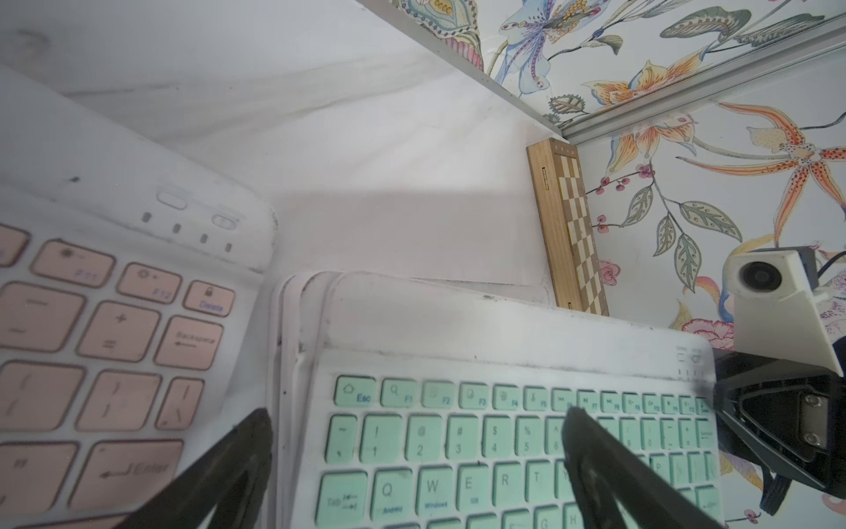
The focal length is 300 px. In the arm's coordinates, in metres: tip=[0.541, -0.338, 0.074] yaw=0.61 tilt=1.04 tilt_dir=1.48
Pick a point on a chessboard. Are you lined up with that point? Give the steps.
Chessboard: pixel (576, 229)
Where the gripper would land if it went straight down: (398, 420)
Gap right in the picture ~ 0.319 m
Gap up in the picture ~ 0.151 m
Picture right, in the arm's axes = (cos(yaw), sin(yaw)) = (cos(0.61), sin(0.61)) = (0.820, 0.573)
Picture up, in the arm's axes = (-sin(yaw), cos(yaw)) = (-0.573, 0.820)
Move = gap right * picture right + gap up * picture up = 0.319 * (0.820, 0.573) + 0.151 * (-0.573, 0.820) = (0.175, 0.307) m
New position = tip + move = (0.541, -0.338) + (0.175, 0.307) = (0.716, -0.031) m
Distance to move = sqrt(0.175**2 + 0.307**2) = 0.353 m
Lined up (within 0.02 m)? 0.353 >= 0.02, so no
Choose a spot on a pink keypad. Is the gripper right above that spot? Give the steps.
Pink keypad: pixel (113, 344)
Where the gripper would land if it went straight down: (398, 420)
Gap right in the picture ~ -0.071 m
Gap up in the picture ~ 0.024 m
Picture right, in the arm's axes = (cos(yaw), sin(yaw)) = (cos(0.61), sin(0.61)) = (0.820, 0.573)
Picture up, in the arm's axes = (-sin(yaw), cos(yaw)) = (-0.573, 0.820)
Move = gap right * picture right + gap up * picture up = -0.071 * (0.820, 0.573) + 0.024 * (-0.573, 0.820) = (-0.072, -0.021) m
New position = tip + move = (0.541, -0.338) + (-0.072, -0.021) = (0.469, -0.359) m
Distance to move = sqrt((-0.072)**2 + (-0.021)**2) = 0.075 m
Lined up (within 0.02 m)? 0.075 >= 0.02, so no
